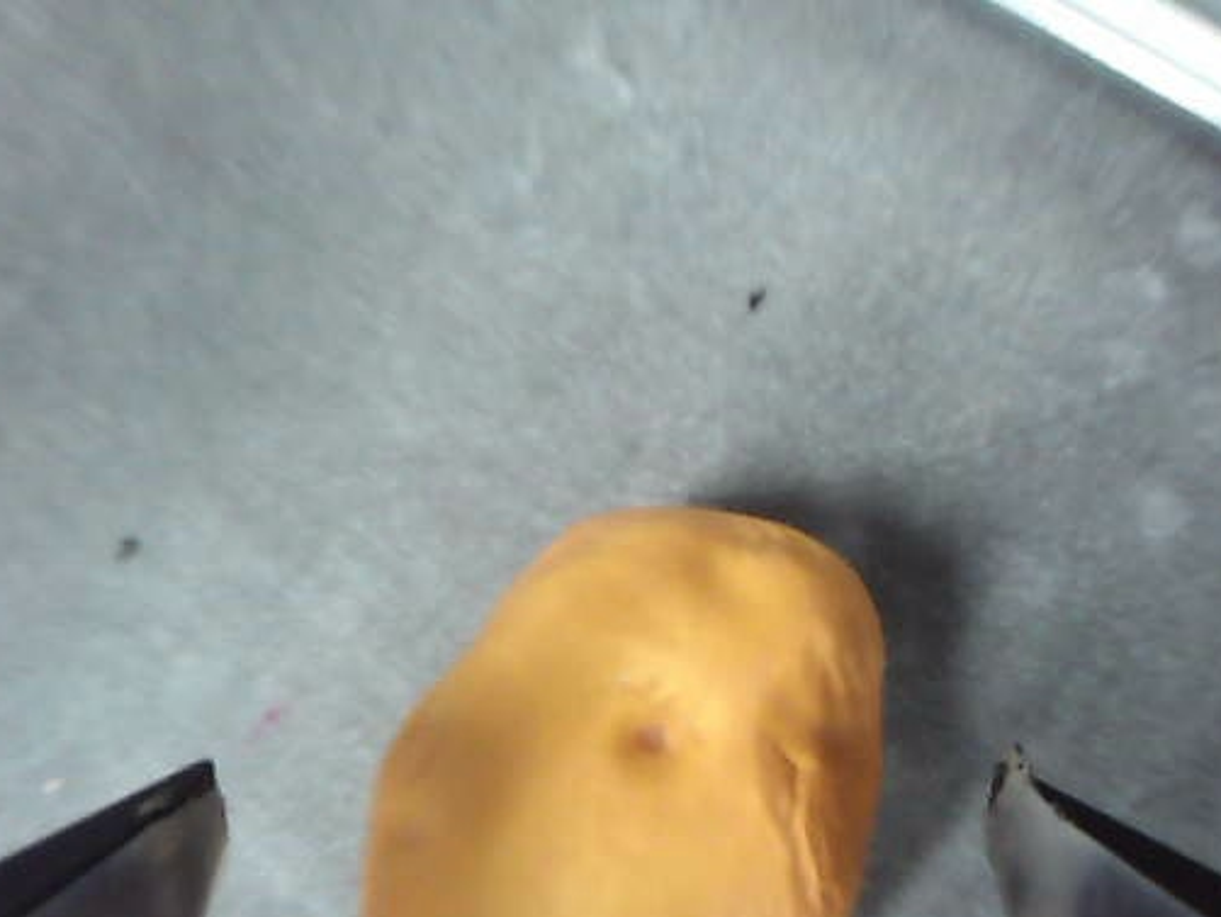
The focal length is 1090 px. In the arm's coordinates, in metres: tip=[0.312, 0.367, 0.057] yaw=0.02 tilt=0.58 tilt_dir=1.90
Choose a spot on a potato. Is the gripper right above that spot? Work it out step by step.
Potato: pixel (628, 816)
Going straight down, the gripper lands at: (609, 792)
Error right in the image ≈ 0.003 m
Error up in the image ≈ -0.002 m
Image right, in the arm's axes = (cos(yaw), sin(yaw)) = (cos(0.02), sin(0.02)) = (1.000, 0.020)
Image up, in the arm's axes = (-sin(yaw), cos(yaw)) = (-0.020, 1.000)
Move = error right * image right + error up * image up = 0.003 * (1.000, 0.020) + (-0.002) * (-0.020, 1.000) = (0.003, -0.002) m
New position = tip + move = (0.312, 0.367) + (0.003, -0.002) = (0.315, 0.365) m
Length of the move = sqrt(0.003^2 + (-0.002)^2) = 0.004 m
Lined up (within 0.02 m)? 0.004 < 0.02, so yes
